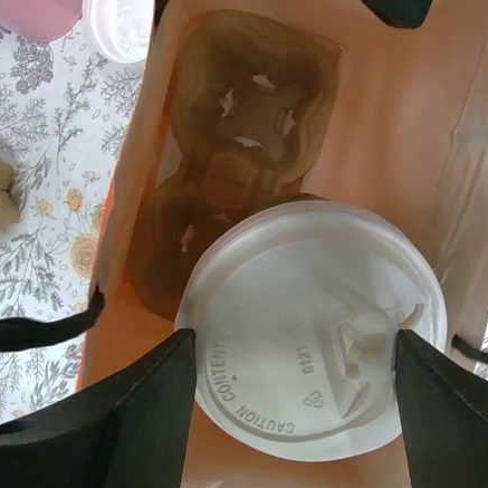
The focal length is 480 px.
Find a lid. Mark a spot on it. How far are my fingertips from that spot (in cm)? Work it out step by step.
Where the fingertips would meet: at (300, 333), depth ≈ 14.9 cm
Lid: at (309, 285), depth ≈ 14.1 cm
Ahead = object depth - fingertip depth = 14.1 - 14.9 = -0.8 cm
Right of the fingertips ≈ 0.3 cm
Down from the fingertips ≈ -1.5 cm
Distance = √(ahead² + right² + down²) = √((-0.8)² + 0.3² + (-1.5)²) = 1.7 cm
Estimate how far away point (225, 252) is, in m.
0.138
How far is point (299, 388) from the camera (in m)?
0.149
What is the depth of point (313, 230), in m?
0.136
